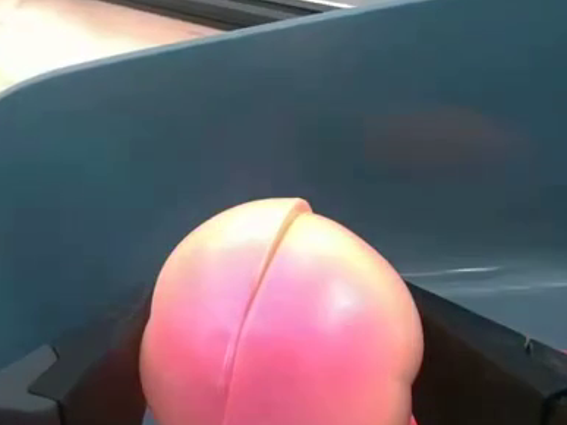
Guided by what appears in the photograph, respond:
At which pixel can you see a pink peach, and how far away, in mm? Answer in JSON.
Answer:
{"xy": [277, 339], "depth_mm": 67}

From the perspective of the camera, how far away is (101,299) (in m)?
0.180

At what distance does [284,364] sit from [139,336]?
3.2 centimetres

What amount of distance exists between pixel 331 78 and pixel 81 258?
0.106 meters

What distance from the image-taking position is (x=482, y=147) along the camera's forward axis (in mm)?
153

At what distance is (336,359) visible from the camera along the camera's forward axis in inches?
2.67

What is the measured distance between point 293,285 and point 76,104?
0.317 ft

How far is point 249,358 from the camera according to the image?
0.066 meters

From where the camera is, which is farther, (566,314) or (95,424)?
(566,314)

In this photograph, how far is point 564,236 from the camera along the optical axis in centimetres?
18.7

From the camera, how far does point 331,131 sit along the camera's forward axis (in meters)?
0.147

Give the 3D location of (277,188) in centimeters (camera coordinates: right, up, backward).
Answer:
(-0.3, 0.8, -16.5)

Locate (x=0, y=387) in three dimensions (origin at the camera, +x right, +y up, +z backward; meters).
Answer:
(-0.036, -0.022, -0.056)

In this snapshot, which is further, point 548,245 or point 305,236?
point 548,245

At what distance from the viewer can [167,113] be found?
0.139 m

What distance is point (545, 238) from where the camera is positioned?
18.8cm

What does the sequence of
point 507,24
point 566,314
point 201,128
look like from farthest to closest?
point 566,314 > point 201,128 > point 507,24
